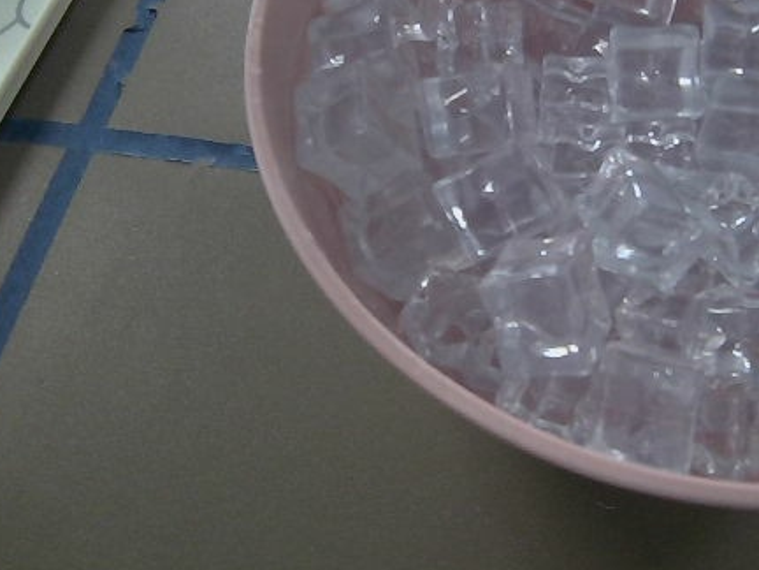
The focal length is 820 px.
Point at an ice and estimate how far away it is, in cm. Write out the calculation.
Position in the image: (652, 58)
Opposite edges: (608, 75), (695, 69)
Size in pixels = √((695 − 608)² + (75 − 69)²) = 87 px
Real size ≈ 2.3 cm
Distance = focal length × real size ÷ size in pixels = 820 × 2.3 ÷ 87 = 21.7 cm
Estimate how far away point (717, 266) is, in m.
0.19
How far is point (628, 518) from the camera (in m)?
0.22
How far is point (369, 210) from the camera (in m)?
0.19
